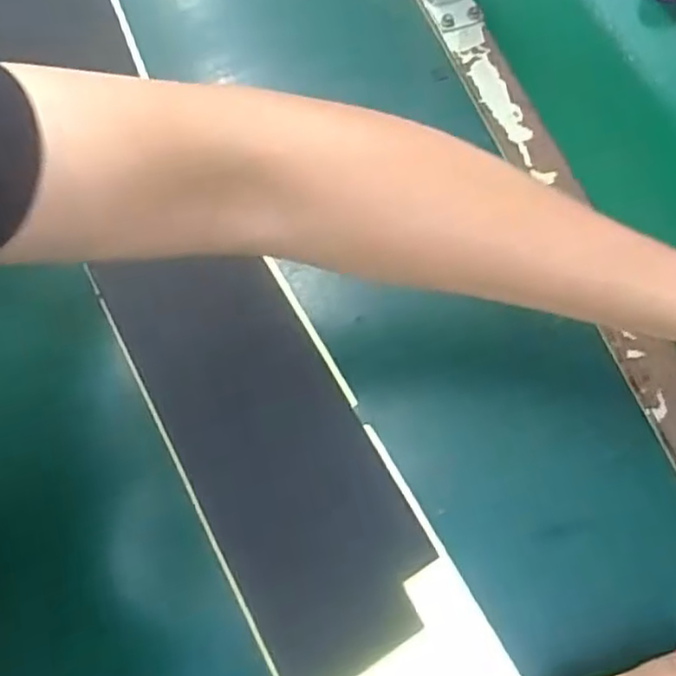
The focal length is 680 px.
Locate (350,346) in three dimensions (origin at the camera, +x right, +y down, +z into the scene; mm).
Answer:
(11, 3, 452)

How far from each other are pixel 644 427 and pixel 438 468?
13.1cm

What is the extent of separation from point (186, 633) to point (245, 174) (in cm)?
26.4

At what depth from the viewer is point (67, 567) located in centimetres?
42.5

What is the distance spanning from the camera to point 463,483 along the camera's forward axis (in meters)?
0.409

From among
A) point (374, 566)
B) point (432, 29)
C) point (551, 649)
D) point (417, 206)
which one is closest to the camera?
point (417, 206)

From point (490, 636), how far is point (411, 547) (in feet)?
0.202

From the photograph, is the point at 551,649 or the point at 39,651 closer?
the point at 551,649

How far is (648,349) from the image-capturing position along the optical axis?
422mm

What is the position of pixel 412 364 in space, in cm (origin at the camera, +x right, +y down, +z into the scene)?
(5.1, 1.5, 44.5)

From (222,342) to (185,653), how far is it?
18.3cm

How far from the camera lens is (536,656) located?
355mm

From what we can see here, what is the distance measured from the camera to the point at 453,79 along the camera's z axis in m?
0.530

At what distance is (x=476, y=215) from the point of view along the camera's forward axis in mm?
301

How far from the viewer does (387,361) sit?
1.470ft

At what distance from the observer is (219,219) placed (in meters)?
0.293

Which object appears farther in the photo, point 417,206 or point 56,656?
point 56,656

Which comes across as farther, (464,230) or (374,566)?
(374,566)

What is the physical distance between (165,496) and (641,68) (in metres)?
0.495

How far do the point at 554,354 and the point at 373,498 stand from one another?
0.146 m

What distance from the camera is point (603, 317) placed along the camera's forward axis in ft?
1.105

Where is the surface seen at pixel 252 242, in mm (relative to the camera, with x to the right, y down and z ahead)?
(-36, -44, 307)

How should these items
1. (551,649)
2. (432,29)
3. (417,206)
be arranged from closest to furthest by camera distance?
(417,206) → (551,649) → (432,29)
